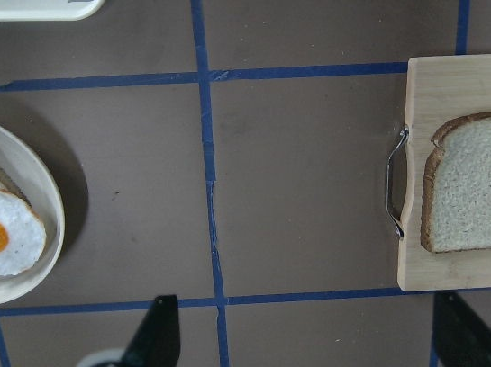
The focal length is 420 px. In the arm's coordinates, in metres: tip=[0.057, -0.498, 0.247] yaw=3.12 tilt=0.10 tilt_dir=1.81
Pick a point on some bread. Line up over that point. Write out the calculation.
Bread: pixel (483, 164)
Going straight down, the gripper lands at: (278, 157)
Error right in the image ≈ 0.189 m
Error up in the image ≈ -0.005 m
Image right, in the arm's axes = (cos(yaw), sin(yaw)) = (cos(3.12), sin(3.12)) = (-1.000, 0.022)
Image up, in the arm's axes = (-sin(yaw), cos(yaw)) = (-0.022, -1.000)
Move = error right × image right + error up × image up = 0.189 × (-1.000, 0.022) + (-0.005) × (-0.022, -1.000) = (-0.189, 0.009) m
New position = tip + move = (0.057, -0.498) + (-0.189, 0.009) = (-0.132, -0.489) m
Distance to move = √((-0.189)² + 0.009²) = 0.189 m
Lined up before the move (within 0.02 m)? 0.189 ≥ 0.02, so no
